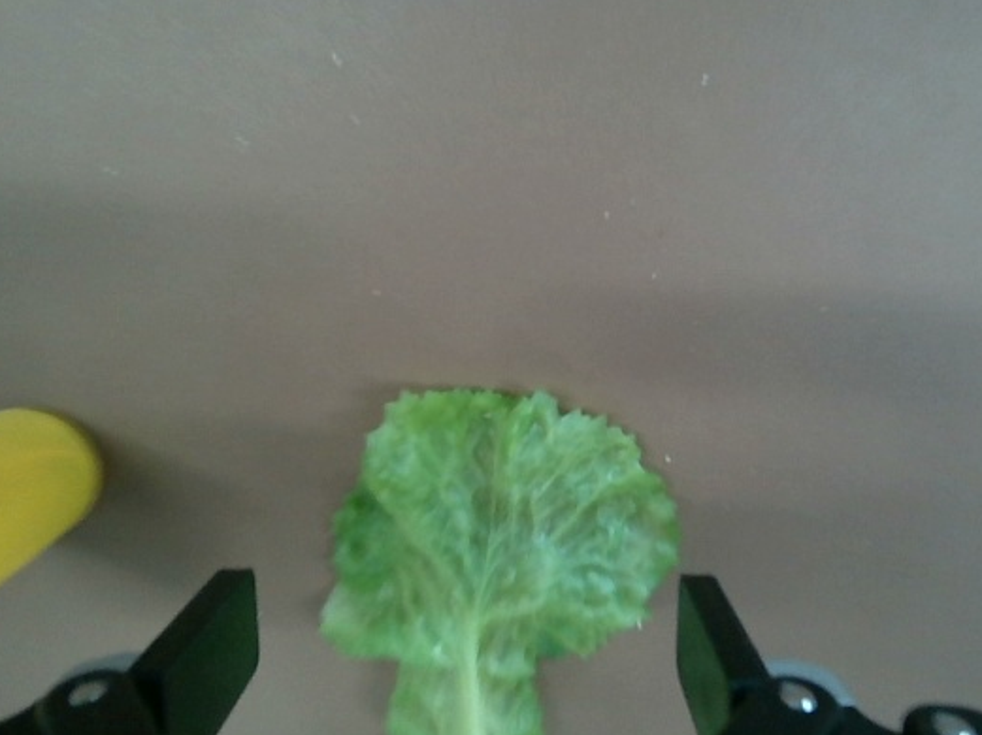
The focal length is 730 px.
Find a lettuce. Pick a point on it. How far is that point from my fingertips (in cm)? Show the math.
Where the fingertips would meet: pixel (473, 591), depth ≈ 16.4 cm
Lettuce: pixel (506, 528), depth ≈ 24.3 cm
Forward = object depth - fingertip depth = 24.3 - 16.4 = 7.9 cm
Right of the fingertips ≈ 0.6 cm
Down from the fingertips ≈ 0.8 cm
Straight-line distance = √(forward² + right² + down²) = √(7.9² + 0.6² + 0.8²) = 8.0 cm
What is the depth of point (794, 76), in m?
0.22
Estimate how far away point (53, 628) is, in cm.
27.0
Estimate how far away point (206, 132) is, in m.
0.23
